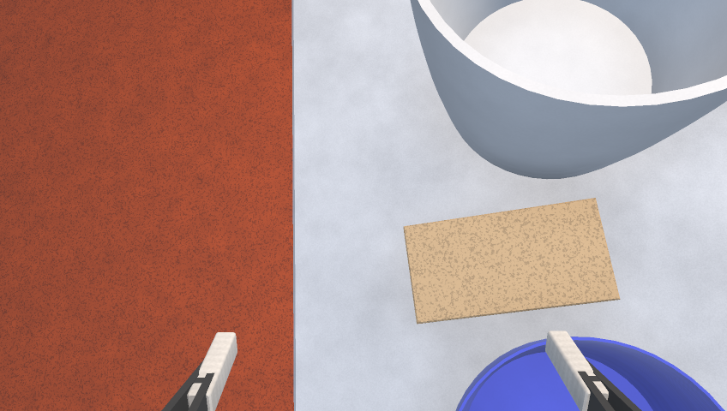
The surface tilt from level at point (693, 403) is 86 degrees.
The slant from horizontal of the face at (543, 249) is 0 degrees.
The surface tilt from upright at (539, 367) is 90 degrees.
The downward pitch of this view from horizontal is 73 degrees.
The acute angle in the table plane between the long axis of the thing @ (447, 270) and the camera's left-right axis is 7 degrees.
